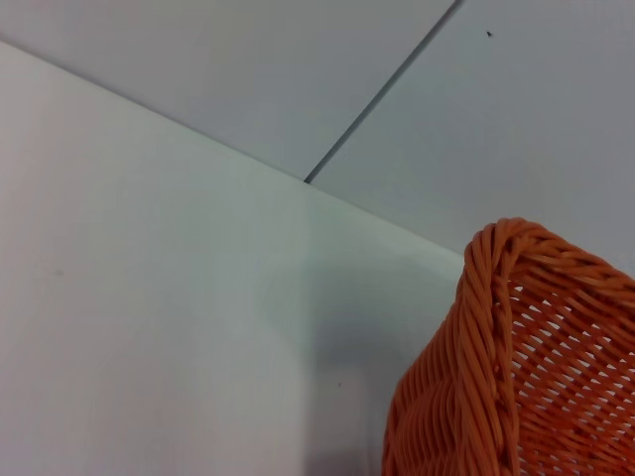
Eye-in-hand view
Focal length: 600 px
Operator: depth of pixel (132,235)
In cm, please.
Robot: I'd estimate 27.3 cm.
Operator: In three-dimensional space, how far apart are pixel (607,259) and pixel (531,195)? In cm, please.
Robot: roughly 9.8 cm
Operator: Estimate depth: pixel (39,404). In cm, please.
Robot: 20.7 cm or so.
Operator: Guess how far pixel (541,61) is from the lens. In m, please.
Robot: Approximately 0.320 m.
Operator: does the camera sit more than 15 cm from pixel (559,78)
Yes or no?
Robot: Yes
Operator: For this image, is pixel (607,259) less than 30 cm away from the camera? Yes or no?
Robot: No
